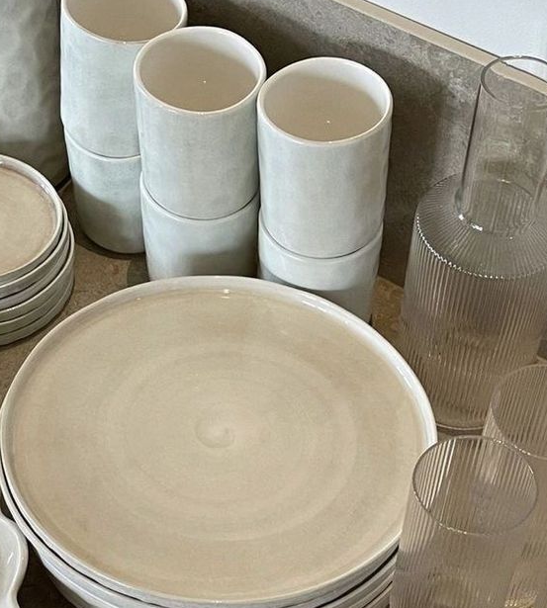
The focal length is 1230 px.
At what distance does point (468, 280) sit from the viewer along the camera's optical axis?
0.78 metres

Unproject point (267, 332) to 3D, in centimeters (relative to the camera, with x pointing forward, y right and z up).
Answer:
(84, 0, -2)

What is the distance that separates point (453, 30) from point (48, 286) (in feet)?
1.11

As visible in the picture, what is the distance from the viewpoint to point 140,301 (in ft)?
2.83

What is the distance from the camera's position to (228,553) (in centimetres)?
72

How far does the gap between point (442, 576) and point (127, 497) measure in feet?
0.66

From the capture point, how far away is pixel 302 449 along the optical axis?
777mm

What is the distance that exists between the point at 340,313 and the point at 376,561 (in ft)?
0.64

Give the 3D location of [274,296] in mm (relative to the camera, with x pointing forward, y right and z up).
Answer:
(859, 1, 6)

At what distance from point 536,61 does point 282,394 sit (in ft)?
0.87

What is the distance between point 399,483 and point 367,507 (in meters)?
0.03

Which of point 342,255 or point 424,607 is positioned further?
point 342,255

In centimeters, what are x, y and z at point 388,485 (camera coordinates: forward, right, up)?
(75, 7, -11)

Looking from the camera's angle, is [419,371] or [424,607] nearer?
[424,607]

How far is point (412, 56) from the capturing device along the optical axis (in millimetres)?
823

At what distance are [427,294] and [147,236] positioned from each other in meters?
0.21

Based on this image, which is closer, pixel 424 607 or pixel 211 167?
pixel 424 607

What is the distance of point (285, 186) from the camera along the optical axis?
0.79 meters

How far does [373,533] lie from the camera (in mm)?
726

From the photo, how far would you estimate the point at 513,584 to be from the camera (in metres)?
0.73

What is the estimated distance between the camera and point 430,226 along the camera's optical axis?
2.62 ft
